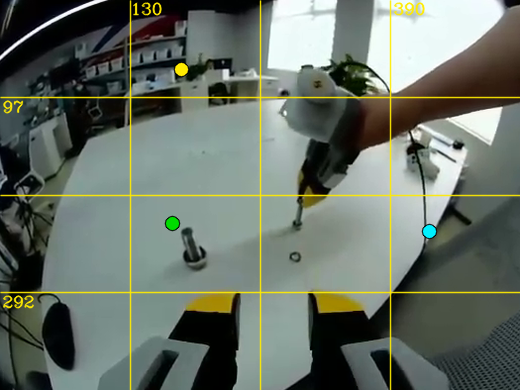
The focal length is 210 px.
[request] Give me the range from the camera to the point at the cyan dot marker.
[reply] 351 mm.
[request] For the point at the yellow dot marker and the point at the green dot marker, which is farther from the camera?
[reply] The point at the yellow dot marker.
